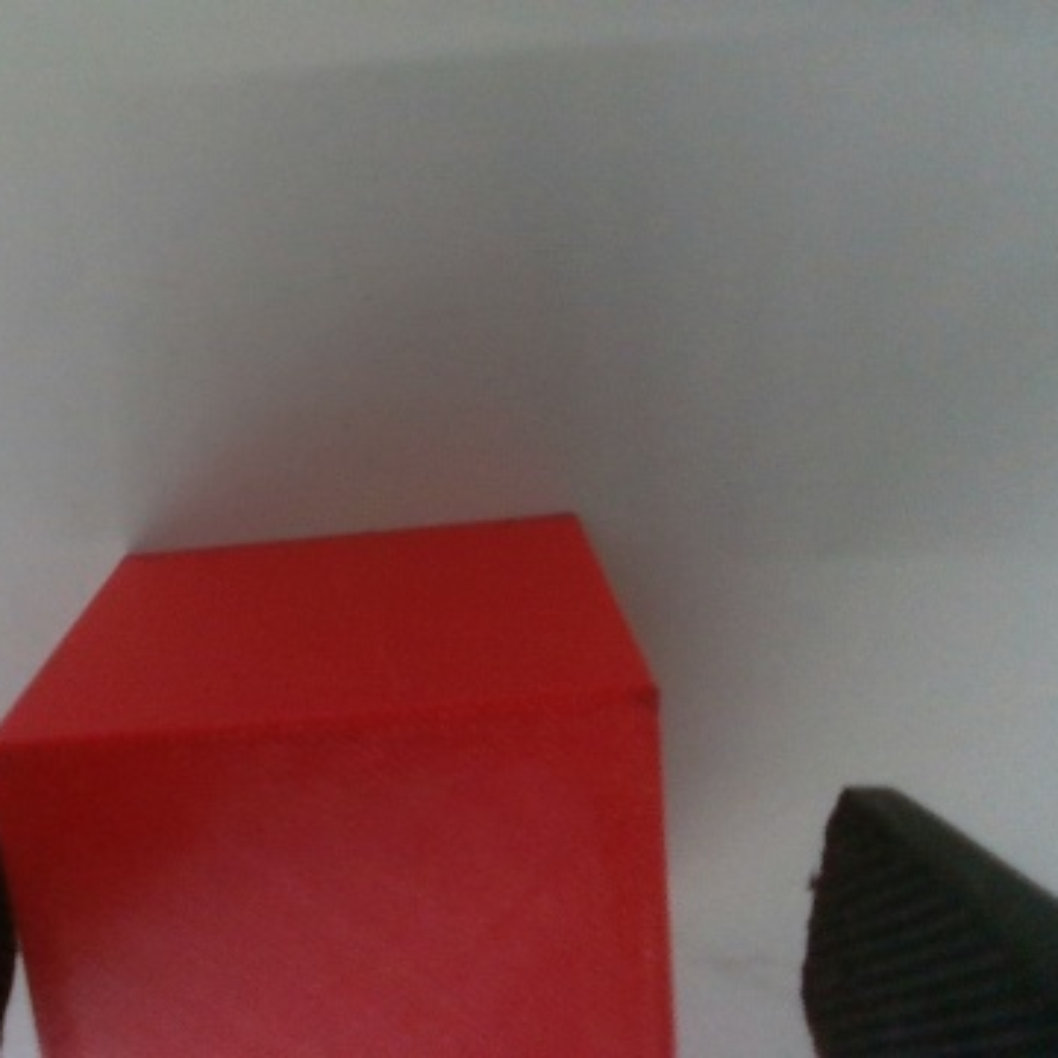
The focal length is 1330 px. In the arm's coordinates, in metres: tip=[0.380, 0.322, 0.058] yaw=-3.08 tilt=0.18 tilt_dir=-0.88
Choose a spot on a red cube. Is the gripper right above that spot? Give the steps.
Red cube: pixel (336, 794)
Going straight down, the gripper lands at: (409, 880)
Offset right in the image ≈ -0.005 m
Offset up in the image ≈ 0.014 m
Image right, in the arm's axes = (cos(yaw), sin(yaw)) = (cos(-3.08), sin(-3.08)) = (-0.998, -0.062)
Image up, in the arm's axes = (-sin(yaw), cos(yaw)) = (0.062, -0.998)
Move = offset right · image right + offset up · image up = -0.005 · (-0.998, -0.062) + 0.014 · (0.062, -0.998) = (0.006, -0.014) m
New position = tip + move = (0.380, 0.322) + (0.006, -0.014) = (0.386, 0.308) m
Length of the move = √(0.006² + (-0.014)²) = 0.015 m
Lined up (within 0.02 m)? 0.015 < 0.02, so yes
